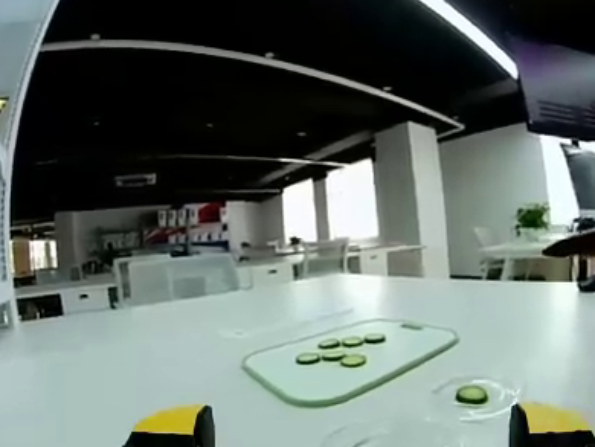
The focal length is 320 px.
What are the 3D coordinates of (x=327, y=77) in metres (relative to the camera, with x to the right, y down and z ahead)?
(0.255, -1.536, 3.137)

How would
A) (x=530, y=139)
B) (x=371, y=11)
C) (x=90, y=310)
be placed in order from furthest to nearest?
(x=530, y=139) → (x=371, y=11) → (x=90, y=310)

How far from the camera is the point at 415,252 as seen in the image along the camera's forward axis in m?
4.190

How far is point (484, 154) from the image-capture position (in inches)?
179.77

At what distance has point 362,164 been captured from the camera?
576.1cm

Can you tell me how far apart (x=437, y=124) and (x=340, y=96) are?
72.61 inches

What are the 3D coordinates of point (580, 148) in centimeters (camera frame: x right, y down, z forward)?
(90.4, -27.9, 73.7)

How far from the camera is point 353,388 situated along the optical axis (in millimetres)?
303

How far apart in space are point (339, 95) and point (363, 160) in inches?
82.78

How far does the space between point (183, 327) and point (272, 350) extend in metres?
0.311

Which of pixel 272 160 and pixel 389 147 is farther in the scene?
pixel 272 160

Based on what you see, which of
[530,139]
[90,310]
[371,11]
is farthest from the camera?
[530,139]

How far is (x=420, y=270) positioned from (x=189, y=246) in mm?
4183

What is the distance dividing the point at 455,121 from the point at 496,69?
56.41 inches

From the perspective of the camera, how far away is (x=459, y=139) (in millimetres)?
4978

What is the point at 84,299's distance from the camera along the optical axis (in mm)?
1929

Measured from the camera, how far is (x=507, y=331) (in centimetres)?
39.3

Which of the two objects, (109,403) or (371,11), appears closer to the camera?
(109,403)

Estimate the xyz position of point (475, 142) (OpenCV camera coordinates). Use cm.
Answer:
(290.7, -142.9, 471.3)

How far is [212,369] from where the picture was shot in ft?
1.335

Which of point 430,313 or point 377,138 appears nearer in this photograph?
point 430,313

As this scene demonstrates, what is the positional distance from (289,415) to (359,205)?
221.79 inches

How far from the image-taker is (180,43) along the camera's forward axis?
92.91 inches
